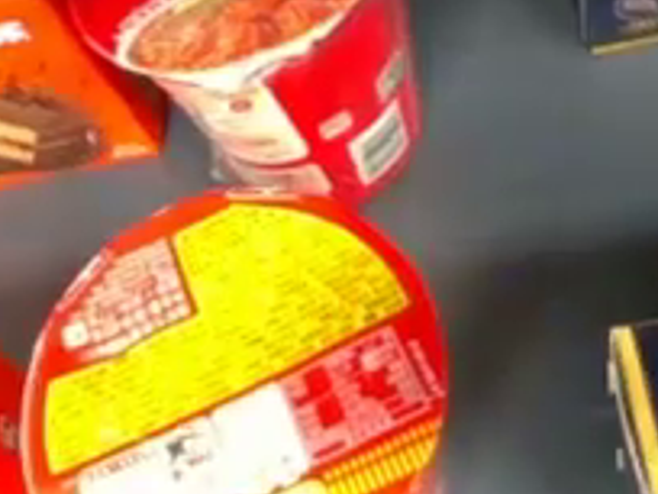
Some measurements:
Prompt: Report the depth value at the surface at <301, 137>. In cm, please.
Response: The surface at <301, 137> sits about 31.7 cm away.

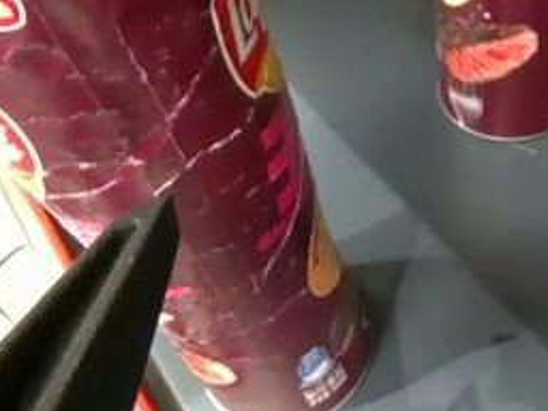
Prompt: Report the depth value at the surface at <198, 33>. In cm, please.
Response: The surface at <198, 33> sits about 13.4 cm away.

